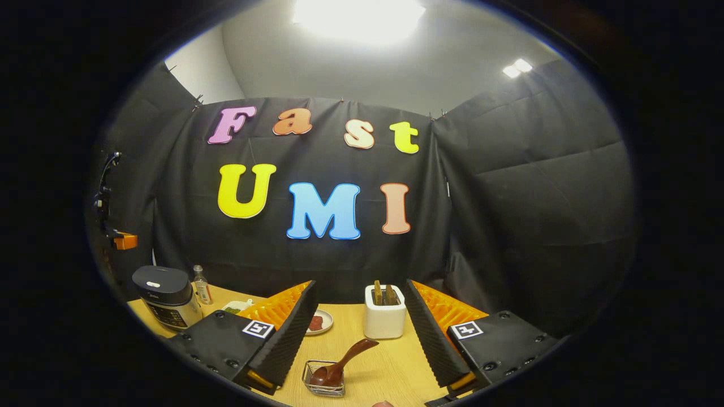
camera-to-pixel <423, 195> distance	40.3 inches.
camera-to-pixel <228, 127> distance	31.9 inches.
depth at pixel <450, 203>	40.3 inches.
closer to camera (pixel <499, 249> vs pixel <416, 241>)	Pixel <499, 249>.
